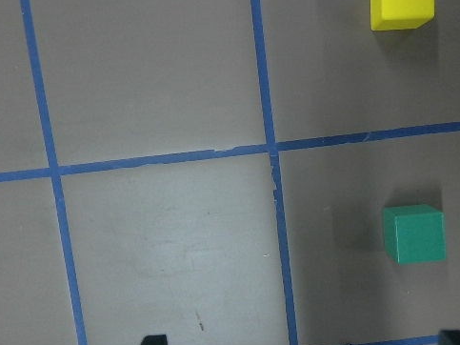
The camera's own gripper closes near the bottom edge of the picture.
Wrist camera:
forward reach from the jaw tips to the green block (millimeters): 279
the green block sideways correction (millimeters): 137 to the right
